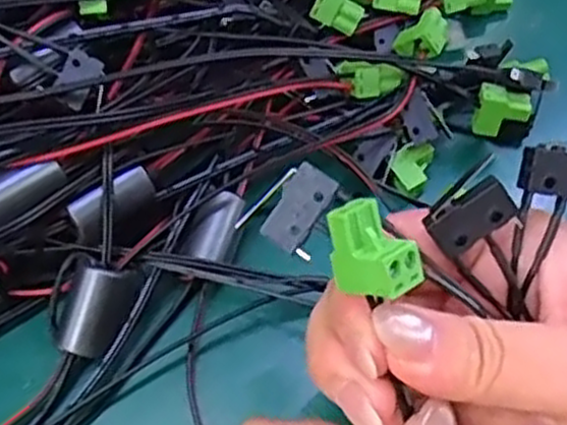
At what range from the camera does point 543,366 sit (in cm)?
16.2

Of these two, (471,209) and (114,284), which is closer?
(471,209)

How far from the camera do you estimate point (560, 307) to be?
0.181 metres

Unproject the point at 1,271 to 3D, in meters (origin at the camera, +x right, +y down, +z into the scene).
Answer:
(-0.091, 0.019, 0.255)

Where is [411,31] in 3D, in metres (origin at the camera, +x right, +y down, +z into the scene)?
(0.047, -0.067, 0.290)

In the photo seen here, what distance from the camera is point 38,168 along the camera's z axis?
232mm

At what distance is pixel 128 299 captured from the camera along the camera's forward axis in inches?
9.87

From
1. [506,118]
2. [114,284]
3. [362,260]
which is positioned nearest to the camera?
[362,260]

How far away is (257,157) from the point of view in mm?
271

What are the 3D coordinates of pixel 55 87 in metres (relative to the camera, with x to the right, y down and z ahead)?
(-0.066, -0.036, 0.227)

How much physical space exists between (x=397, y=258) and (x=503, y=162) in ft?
0.558

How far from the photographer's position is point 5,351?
0.259m

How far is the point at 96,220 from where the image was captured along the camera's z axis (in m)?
0.243

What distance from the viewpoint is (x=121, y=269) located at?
24.9 cm

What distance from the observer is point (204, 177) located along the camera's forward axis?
266mm

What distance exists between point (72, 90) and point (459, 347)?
0.437 ft

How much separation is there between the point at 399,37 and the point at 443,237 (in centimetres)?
13.9

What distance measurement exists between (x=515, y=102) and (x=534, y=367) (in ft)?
0.450

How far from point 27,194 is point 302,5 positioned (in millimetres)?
122

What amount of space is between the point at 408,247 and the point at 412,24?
0.164 m

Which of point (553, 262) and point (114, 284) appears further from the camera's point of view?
point (114, 284)

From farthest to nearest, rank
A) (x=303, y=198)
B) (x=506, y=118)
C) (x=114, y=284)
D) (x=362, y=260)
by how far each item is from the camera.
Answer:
(x=506, y=118) → (x=114, y=284) → (x=303, y=198) → (x=362, y=260)
